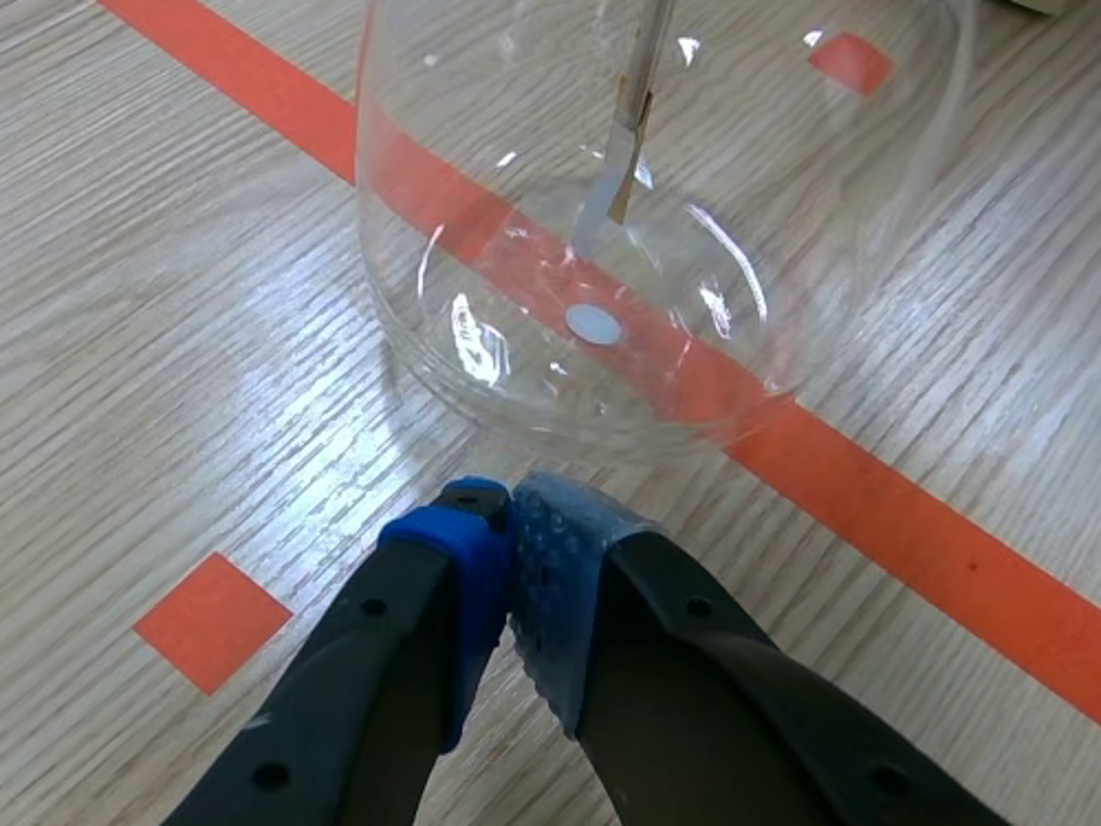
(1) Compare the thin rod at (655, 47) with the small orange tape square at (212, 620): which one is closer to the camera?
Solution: thin rod
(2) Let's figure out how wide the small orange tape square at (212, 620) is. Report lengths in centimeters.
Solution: 2
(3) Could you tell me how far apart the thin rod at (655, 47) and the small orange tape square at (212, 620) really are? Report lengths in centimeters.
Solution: 12
